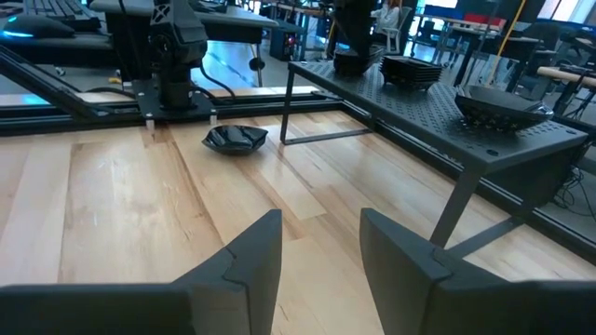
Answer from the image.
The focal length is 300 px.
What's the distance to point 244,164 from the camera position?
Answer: The camera is 17.8 inches from point 244,164.
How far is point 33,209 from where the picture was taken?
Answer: I'd estimate 12.4 inches.
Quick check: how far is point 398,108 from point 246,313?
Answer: About 12.2 inches apart.
